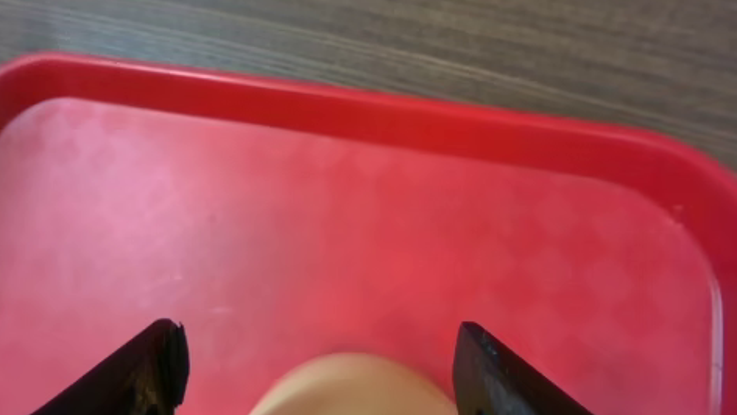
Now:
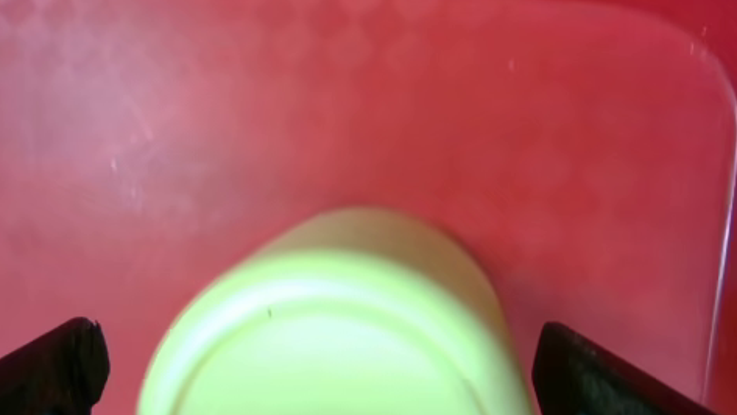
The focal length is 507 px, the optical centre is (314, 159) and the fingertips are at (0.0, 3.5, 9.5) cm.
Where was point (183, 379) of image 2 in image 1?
out of view
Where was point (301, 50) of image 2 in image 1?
[319, 203]
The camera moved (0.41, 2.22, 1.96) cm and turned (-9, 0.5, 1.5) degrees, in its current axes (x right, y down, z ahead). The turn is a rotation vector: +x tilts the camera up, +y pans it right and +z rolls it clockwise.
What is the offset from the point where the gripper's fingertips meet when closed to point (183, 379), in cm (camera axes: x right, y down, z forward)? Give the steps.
Same point in image 1: out of view, so can't triangulate
Depth ≈ 7.9 cm
Right of the camera = (x − centre x) × depth ÷ focal length = (183 − 314) × 7.9 ÷ 507 = -2.0 cm
Down from the camera = (y − centre y) × depth ÷ focal length = (379 − 159) × 7.9 ÷ 507 = 3.4 cm
Offset = (right, down, depth) − fingertips = (-2.0, 3.4, 7.9) − (0.0, 3.5, 9.5) = (-2.0, -0.1, -1.6) cm
Between the fingers? maybe
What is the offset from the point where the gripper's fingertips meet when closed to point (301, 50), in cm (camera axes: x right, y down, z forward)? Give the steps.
Same point in image 1: (319, 203)
Lens distortion: small
Corrected for the turn = (319, 203) rotated by (9, -0.5, -1.5) degrees = (315, 123)
Disparity in y = 123 − 50 = 73 px
Pixels from centre = 123 − 159 = -36 px
Depth = (focal length × move down − pixels from centre × move ahead) ÷ disparity = (507 × 2.22 − (-36) × 1.96) ÷ 73 = (1125.54 − (-70.56)) ÷ 73 = 1196.1 ÷ 73 = 16.4 cm
Right of the camera = (x − centre x) × depth ÷ focal length = (301 − 314) × 16.4 ÷ 507 = -0.4 cm
Down from the camera = (y − centre y) × depth ÷ focal length = (50 − 159) × 16.4 ÷ 507 = -3.5 cm
Offset = (right, down, depth) − fingertips = (-0.4, -3.5, 16.4) − (0.0, 3.5, 9.5) = (-0.4, -7.0, 6.9) cm
Between the fingers? no
